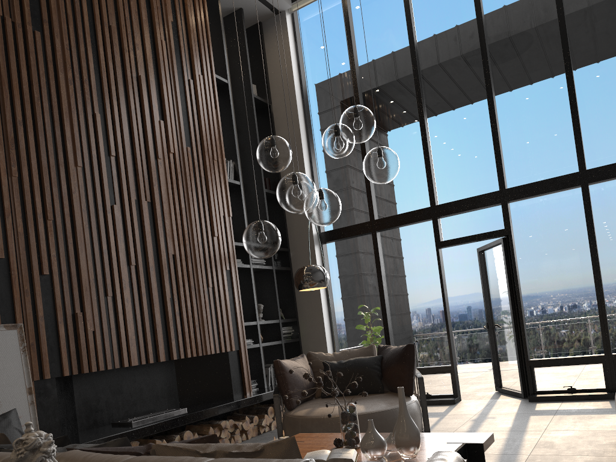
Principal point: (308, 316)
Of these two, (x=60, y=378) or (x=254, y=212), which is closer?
(x=60, y=378)

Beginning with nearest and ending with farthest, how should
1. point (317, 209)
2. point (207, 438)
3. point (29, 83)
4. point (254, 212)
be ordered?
1. point (207, 438)
2. point (317, 209)
3. point (29, 83)
4. point (254, 212)

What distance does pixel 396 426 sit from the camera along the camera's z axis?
2.93 meters

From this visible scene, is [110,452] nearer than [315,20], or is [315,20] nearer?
[110,452]

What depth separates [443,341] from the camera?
684cm

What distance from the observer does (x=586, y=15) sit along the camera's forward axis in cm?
584

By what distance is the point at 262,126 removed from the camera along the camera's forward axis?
308 inches

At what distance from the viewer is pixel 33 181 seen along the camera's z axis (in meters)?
4.27

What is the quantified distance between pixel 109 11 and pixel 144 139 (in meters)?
1.24

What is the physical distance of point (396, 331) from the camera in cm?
717

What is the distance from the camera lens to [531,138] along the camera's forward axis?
6.19 meters

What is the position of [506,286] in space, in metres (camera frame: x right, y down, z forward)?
(2.46, -0.38, 6.52)

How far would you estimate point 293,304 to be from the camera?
766 centimetres

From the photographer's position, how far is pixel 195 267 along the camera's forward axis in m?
5.76

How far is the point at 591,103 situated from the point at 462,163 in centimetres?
150

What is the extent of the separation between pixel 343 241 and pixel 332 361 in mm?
2383

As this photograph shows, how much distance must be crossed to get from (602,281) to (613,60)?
7.86ft

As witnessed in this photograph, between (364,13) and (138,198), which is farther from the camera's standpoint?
(364,13)

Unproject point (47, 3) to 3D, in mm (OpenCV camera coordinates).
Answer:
(-2275, -2734, 4593)

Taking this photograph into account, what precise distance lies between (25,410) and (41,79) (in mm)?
2757

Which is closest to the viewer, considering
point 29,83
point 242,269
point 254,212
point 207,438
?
point 207,438

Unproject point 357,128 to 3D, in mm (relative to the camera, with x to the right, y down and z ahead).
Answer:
(292, -1109, 3100)

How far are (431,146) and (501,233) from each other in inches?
59.1
